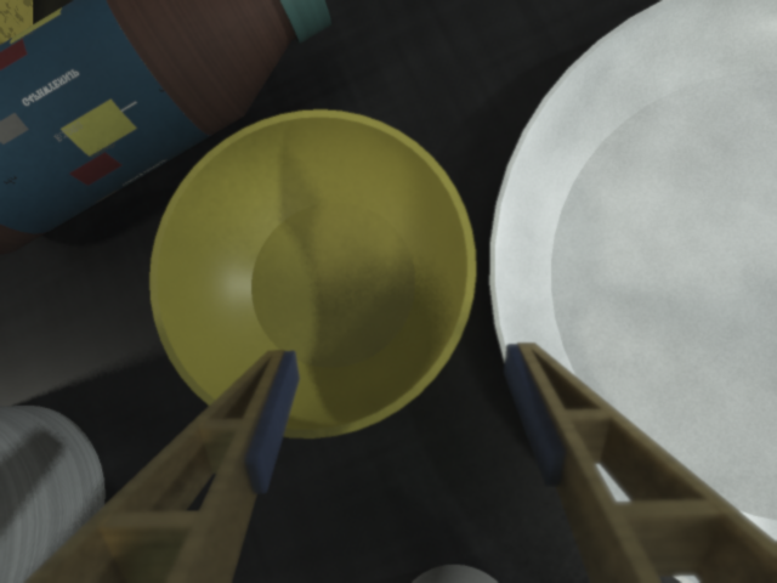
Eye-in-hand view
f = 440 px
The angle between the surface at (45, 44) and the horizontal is 2 deg.
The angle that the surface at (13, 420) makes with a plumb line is 4 deg.
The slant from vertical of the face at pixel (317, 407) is 28 deg.
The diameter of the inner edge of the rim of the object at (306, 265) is 9cm.
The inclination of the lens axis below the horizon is 80 deg.
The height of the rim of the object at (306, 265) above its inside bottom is 3cm.
